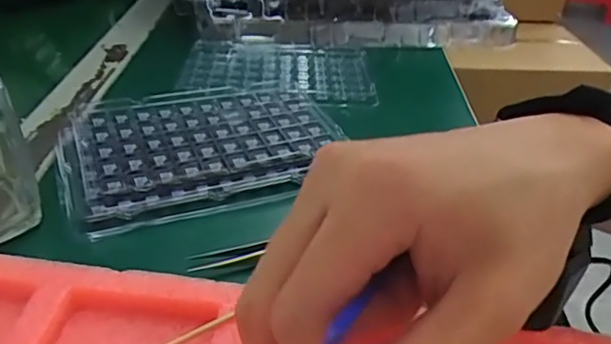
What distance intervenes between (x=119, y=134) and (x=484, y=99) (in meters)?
1.62

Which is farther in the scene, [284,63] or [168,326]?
[284,63]

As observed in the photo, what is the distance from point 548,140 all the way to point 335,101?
0.28 metres

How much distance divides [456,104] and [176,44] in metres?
0.28

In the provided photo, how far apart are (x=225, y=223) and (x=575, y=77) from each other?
182.0cm

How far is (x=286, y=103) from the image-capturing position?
0.44 m

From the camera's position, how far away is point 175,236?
341 mm

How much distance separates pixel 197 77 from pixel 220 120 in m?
0.11

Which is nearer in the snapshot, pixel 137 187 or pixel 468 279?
pixel 468 279

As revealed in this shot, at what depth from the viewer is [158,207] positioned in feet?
1.09

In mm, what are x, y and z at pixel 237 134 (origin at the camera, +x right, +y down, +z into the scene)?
(-46, -25, 391)

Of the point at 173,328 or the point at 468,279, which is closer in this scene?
the point at 468,279

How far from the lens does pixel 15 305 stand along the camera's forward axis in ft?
0.83

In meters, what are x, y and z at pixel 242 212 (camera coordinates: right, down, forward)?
(-0.038, 0.024, 0.350)

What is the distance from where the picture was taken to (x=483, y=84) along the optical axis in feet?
5.98

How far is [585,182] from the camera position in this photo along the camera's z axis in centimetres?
19.6

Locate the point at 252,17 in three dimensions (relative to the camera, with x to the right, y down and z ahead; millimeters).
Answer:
(-52, -154, 575)

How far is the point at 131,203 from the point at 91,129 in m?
0.09

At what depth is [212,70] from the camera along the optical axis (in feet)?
1.69

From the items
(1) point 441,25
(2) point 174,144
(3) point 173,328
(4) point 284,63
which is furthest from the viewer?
(1) point 441,25

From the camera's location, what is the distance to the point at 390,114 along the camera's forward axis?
0.48 m

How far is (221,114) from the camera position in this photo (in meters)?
0.42

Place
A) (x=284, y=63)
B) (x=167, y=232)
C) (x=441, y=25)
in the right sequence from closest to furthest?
(x=167, y=232) < (x=284, y=63) < (x=441, y=25)
